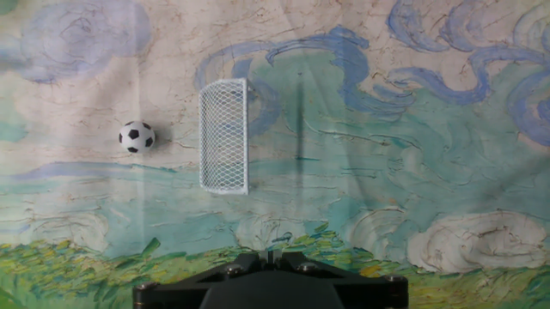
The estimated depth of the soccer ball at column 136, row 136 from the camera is sixteen inches.
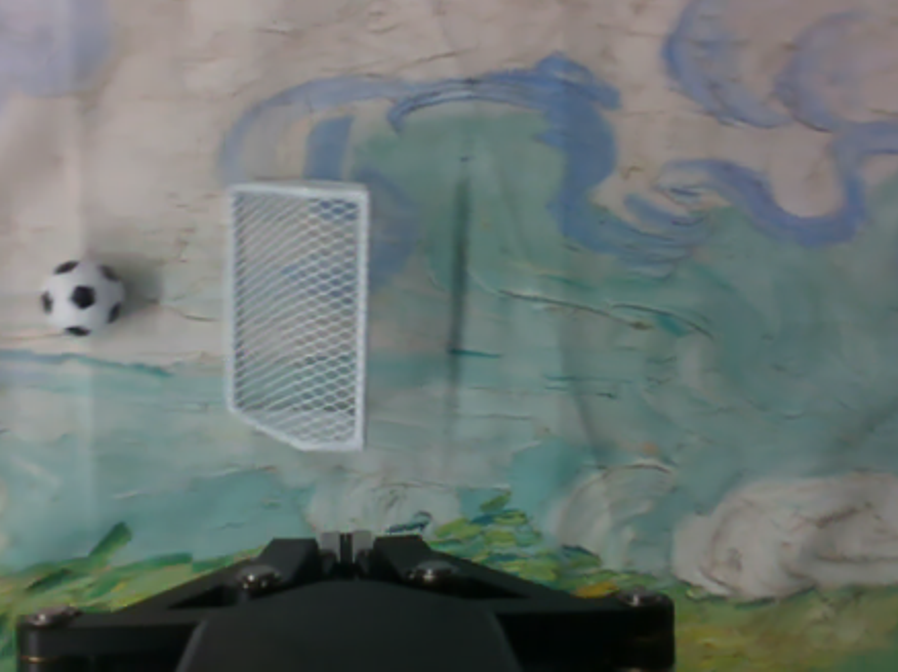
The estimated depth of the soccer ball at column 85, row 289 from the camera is sixteen inches.
